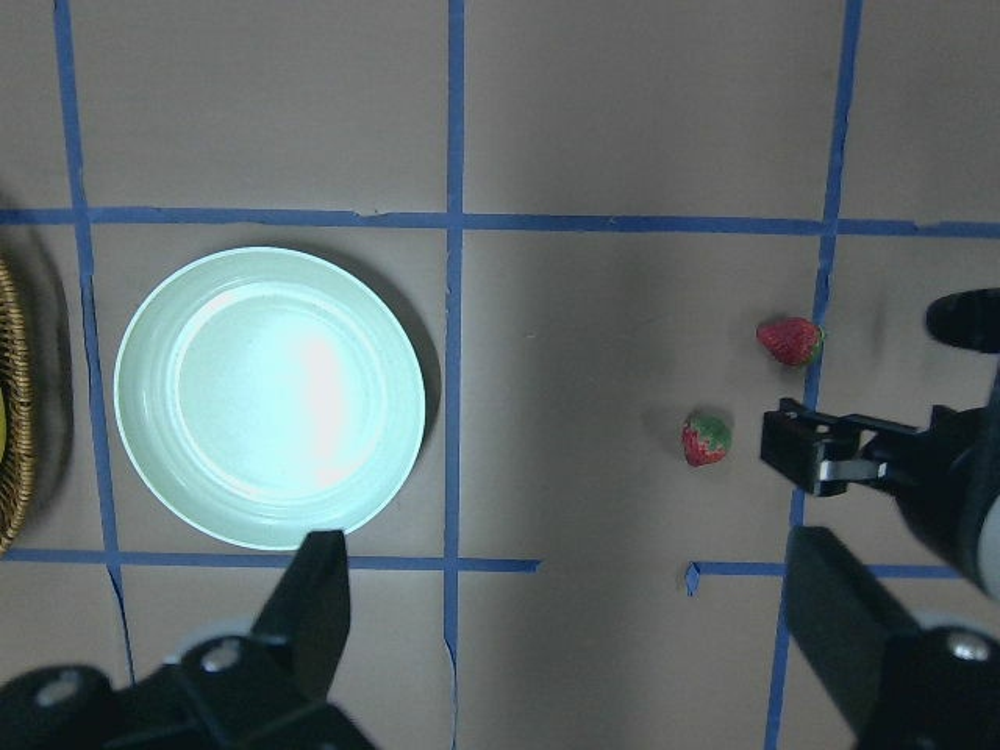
what sideways move puts the gripper in line with the pale mint-green plate near 269,383? No need to be exact. 180 millimetres to the left
How far must the end effector move forward until its tips are level with the pale mint-green plate near 269,383? No need to be exact. 320 millimetres
